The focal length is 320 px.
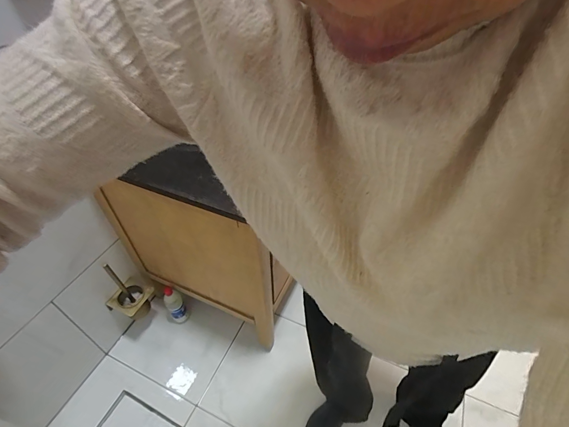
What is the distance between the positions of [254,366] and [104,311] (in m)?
0.59

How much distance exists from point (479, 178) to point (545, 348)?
2.43 inches

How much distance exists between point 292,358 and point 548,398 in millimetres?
1196

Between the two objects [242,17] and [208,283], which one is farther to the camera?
[208,283]

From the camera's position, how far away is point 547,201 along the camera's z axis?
13.1 centimetres

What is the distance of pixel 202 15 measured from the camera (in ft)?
0.49

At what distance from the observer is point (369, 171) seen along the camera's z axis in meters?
0.16

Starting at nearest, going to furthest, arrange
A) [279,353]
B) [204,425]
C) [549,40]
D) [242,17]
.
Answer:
[549,40] → [242,17] → [204,425] → [279,353]

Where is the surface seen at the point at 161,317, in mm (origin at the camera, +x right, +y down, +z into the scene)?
(-513, 436, 1328)

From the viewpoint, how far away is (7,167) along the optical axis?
16.5 cm

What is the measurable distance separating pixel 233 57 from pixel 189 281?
1082 millimetres

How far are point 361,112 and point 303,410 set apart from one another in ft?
3.81

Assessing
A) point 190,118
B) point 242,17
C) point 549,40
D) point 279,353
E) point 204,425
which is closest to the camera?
point 549,40

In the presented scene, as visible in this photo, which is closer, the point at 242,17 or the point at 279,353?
the point at 242,17

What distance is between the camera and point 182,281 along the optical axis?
116.4 centimetres

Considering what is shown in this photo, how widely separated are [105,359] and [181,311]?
333 millimetres

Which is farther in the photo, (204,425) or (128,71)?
(204,425)

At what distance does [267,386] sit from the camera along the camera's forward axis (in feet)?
3.74

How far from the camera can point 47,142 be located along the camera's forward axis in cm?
16.8

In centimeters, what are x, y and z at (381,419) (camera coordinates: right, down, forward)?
(31.4, 66.3, 102.5)

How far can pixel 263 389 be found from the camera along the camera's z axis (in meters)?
1.14

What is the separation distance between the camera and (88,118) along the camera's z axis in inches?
6.80

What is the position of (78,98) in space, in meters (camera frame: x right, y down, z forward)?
(-0.109, -0.061, 0.168)
